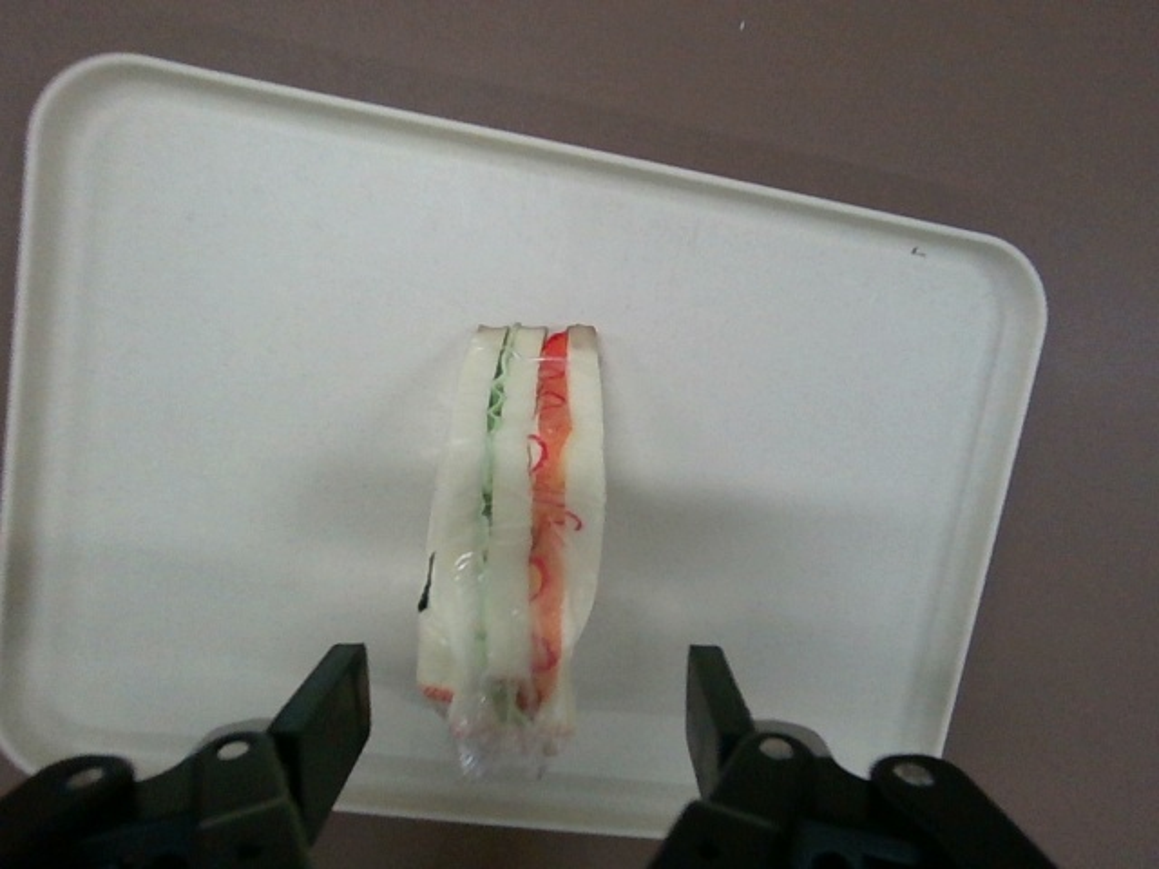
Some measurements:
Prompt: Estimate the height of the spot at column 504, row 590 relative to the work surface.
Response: Its height is 85 millimeters.

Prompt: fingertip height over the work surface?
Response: The drop is 117 millimeters.

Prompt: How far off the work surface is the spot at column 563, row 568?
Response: Its height is 79 millimeters.

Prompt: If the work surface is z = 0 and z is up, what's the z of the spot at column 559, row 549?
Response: It's 77 millimeters up.

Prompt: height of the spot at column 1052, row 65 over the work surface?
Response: It's 0 millimeters up.

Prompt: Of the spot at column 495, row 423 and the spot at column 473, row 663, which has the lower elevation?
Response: The spot at column 495, row 423 is lower.

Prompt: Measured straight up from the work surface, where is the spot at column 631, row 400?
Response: It's 0 millimeters up.

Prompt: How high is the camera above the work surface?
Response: It's 272 millimeters up.

